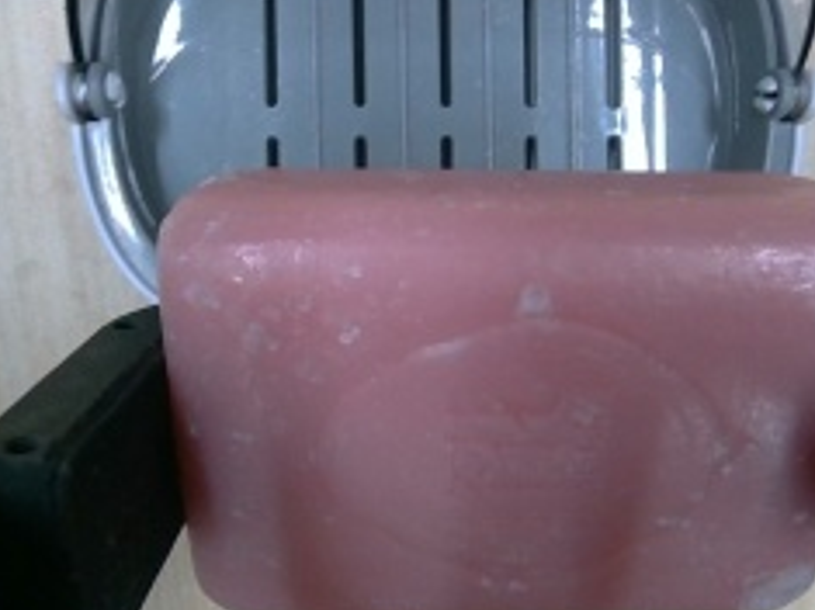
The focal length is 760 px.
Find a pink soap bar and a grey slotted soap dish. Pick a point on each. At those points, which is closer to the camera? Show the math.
Pink soap bar: at (518, 372), depth ≈ 7.1 cm
Grey slotted soap dish: at (515, 25), depth ≈ 14.6 cm
Comparison: 7.1 < 14.6
Answer: pink soap bar
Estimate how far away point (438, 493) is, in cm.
7.5
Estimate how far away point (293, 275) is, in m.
0.07
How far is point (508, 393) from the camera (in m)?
0.07
